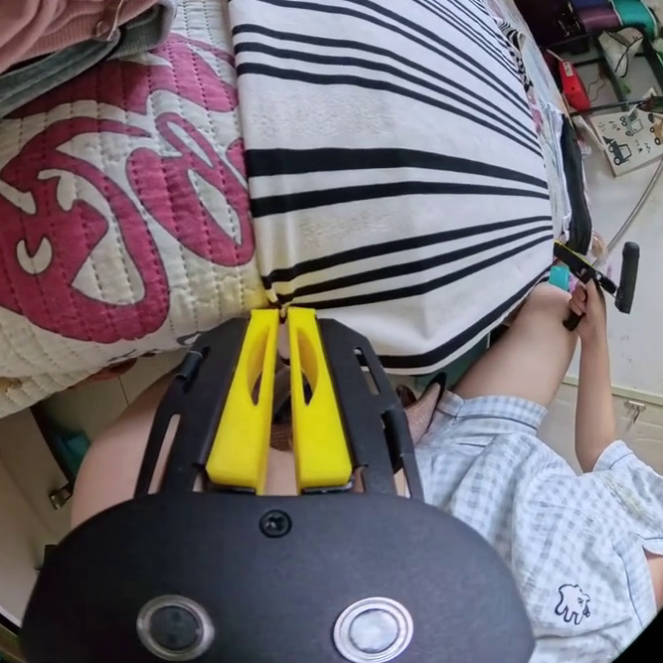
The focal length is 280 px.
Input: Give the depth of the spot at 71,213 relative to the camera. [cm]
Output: 8.6 cm
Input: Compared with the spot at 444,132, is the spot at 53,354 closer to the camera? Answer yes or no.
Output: yes
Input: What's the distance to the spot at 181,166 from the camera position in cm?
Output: 11.4 cm
